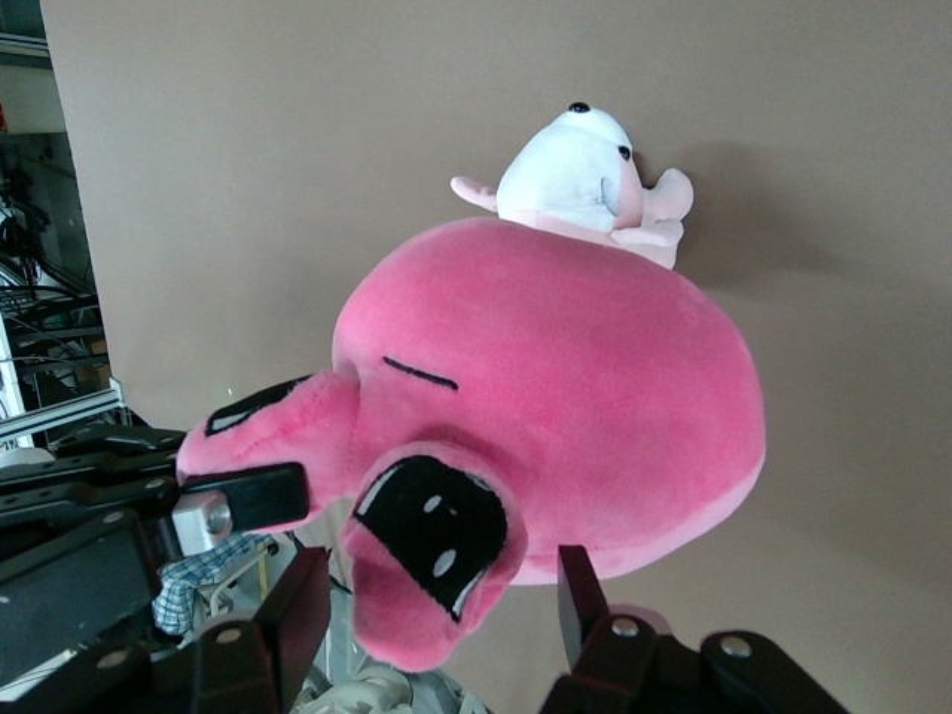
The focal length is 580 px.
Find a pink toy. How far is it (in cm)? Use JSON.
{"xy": [533, 393], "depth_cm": 15.9}
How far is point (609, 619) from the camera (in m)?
0.11
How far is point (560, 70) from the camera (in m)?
0.53
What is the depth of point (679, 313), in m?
0.17
